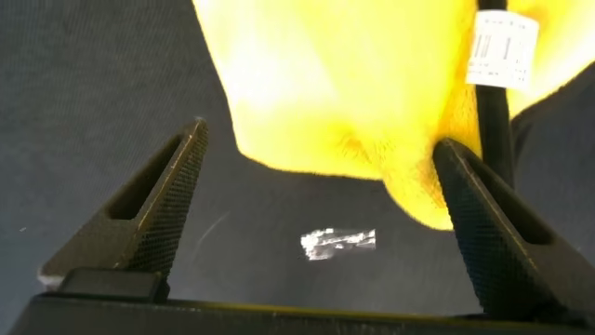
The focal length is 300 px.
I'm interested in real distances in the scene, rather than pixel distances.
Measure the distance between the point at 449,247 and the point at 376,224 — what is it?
0.068 meters

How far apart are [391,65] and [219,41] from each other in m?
0.077

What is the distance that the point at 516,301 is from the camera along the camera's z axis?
7.4 cm

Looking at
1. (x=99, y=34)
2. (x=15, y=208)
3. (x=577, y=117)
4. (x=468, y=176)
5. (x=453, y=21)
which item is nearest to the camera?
(x=468, y=176)

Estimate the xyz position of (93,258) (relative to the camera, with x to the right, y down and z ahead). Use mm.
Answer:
(-44, 20, 66)

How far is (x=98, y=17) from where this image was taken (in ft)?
0.481

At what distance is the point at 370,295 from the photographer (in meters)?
0.285

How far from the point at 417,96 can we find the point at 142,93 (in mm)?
145

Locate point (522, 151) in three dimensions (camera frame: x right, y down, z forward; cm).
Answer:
(14.4, -0.9, 18.6)

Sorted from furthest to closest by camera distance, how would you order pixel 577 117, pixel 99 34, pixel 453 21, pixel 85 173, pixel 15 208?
pixel 15 208
pixel 85 173
pixel 577 117
pixel 99 34
pixel 453 21

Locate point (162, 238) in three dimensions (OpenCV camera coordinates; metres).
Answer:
(-0.037, 0.021, 0.086)

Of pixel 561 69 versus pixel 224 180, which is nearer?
pixel 561 69

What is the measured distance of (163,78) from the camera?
0.164m

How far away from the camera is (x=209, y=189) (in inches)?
8.34

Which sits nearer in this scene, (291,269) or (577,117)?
(577,117)

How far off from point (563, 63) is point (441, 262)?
18.3cm

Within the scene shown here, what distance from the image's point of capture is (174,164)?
9.7 centimetres

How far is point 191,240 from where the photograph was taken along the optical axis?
0.805 ft

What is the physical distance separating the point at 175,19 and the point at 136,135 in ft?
0.253

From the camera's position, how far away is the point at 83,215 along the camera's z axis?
22.9 centimetres

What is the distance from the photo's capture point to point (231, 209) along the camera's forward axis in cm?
22.3

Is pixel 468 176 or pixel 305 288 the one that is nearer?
pixel 468 176

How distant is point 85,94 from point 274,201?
0.134 meters
